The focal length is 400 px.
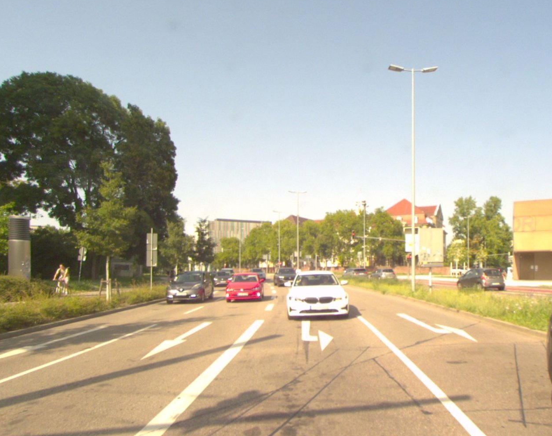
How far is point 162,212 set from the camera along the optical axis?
145 ft

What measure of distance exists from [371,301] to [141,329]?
10329mm

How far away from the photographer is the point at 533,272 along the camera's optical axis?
124 feet

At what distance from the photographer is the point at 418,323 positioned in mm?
10596

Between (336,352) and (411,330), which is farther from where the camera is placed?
(411,330)

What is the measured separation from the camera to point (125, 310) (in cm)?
1687

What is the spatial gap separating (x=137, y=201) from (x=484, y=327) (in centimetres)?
3363

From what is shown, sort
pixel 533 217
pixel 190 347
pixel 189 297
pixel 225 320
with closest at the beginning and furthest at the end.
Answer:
pixel 190 347 → pixel 225 320 → pixel 189 297 → pixel 533 217

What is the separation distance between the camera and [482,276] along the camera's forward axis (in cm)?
2354

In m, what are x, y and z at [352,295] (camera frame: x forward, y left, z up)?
(22.61, -4.59, -4.50)

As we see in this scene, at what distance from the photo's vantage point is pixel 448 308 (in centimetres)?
1224

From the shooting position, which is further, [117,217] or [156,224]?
[156,224]

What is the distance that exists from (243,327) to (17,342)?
5611mm

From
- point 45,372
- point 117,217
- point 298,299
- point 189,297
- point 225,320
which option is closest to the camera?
point 45,372

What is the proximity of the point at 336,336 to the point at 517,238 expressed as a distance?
34.1 meters

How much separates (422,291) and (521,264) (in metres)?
24.7

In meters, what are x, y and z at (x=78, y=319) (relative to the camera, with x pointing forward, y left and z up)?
(14.03, 6.70, -3.56)

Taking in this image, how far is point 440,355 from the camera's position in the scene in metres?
6.79

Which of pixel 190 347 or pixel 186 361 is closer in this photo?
pixel 186 361

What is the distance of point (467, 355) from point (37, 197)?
38.2 metres

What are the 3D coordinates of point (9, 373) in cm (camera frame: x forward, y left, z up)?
(710, 462, -273)

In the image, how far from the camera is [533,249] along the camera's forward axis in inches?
1378

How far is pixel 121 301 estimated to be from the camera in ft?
59.4
